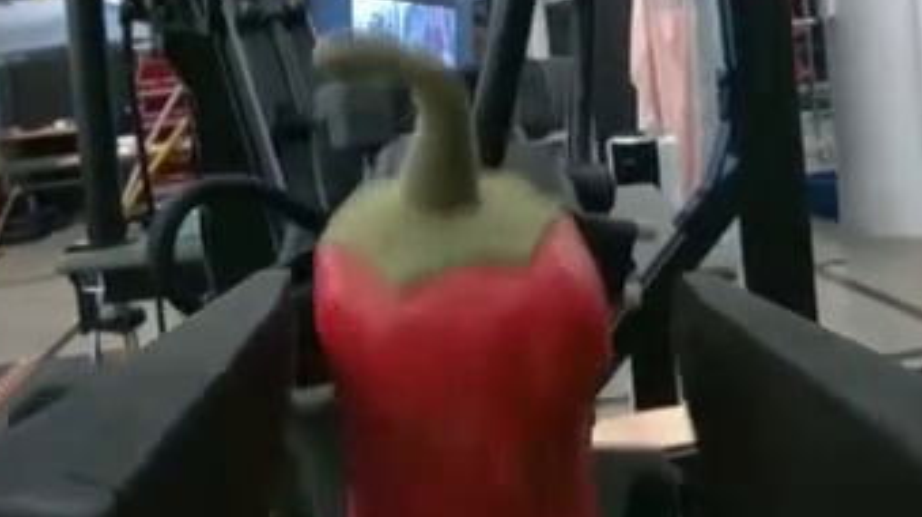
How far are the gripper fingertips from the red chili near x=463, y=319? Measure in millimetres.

10

